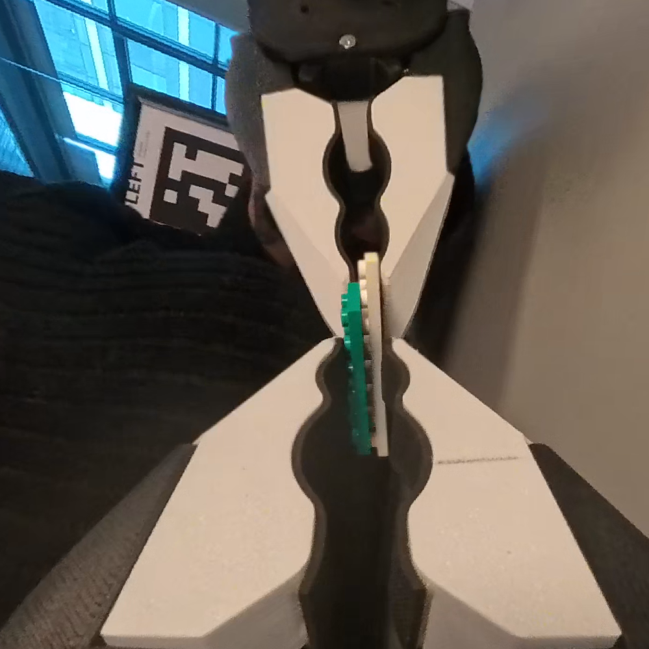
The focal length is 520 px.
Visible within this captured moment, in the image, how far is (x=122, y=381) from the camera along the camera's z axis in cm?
21.7

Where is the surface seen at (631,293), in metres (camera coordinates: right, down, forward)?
(0.076, -0.007, 0.124)

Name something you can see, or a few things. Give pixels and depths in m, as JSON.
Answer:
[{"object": "paired green plate", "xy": [354, 375], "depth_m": 0.137}, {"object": "black-and-white marker card", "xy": [187, 179], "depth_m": 0.941}]

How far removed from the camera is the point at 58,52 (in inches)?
157.79

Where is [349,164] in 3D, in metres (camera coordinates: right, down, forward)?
(0.012, -0.063, 0.225)

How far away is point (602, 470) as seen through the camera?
0.369ft

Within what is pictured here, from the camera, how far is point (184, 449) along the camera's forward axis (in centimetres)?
9.5

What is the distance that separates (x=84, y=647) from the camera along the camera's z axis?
0.201 ft

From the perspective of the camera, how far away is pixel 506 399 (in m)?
0.163

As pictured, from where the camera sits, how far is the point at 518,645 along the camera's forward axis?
5.7 cm

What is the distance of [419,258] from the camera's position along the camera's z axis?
16.7cm
